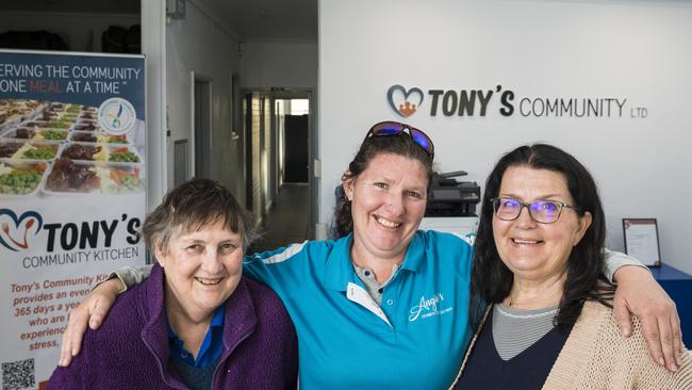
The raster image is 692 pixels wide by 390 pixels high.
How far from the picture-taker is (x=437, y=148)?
16.3 feet

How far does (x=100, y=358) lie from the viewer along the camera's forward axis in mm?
1451

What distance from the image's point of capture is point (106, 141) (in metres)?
4.07

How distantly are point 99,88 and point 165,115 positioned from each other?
77 cm

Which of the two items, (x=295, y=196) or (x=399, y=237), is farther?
(x=295, y=196)

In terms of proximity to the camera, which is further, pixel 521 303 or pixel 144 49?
pixel 144 49

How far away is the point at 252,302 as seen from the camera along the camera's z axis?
1673mm

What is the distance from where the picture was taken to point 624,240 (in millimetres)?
5098

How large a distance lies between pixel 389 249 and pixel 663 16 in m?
4.53

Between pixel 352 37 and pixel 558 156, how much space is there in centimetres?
348

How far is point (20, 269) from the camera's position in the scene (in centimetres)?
373

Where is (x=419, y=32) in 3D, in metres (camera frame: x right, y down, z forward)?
(0.60, -1.31, 4.84)

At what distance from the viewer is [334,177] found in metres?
4.86

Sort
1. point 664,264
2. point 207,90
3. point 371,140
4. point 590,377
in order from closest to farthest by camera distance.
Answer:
point 590,377 < point 371,140 < point 664,264 < point 207,90

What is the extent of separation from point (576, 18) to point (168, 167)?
3.60 meters

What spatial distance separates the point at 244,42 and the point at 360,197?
7.90 meters

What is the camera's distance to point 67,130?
3.93 m

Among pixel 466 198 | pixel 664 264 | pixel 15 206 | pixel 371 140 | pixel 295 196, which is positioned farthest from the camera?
pixel 295 196

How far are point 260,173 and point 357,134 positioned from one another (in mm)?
6424

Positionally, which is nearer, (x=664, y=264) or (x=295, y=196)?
(x=664, y=264)

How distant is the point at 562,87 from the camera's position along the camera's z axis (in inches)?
198

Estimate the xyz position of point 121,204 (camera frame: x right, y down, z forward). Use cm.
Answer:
(-152, 6, 408)

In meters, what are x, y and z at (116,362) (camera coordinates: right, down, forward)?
(-0.55, 0.40, 1.45)
